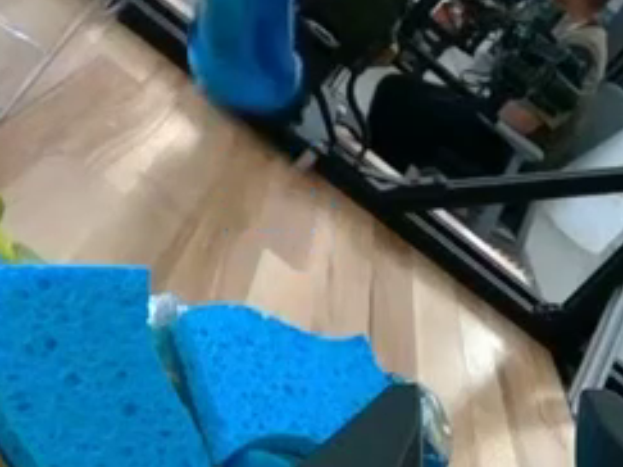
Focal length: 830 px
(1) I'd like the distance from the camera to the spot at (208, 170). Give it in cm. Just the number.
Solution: 66.9
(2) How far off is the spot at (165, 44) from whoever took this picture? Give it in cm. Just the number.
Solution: 82.6
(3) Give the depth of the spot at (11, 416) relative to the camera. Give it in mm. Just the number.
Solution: 256
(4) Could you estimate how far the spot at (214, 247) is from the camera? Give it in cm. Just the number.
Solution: 56.8
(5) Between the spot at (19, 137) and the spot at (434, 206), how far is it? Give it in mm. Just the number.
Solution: 429
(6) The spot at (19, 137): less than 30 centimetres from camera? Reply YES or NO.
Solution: NO
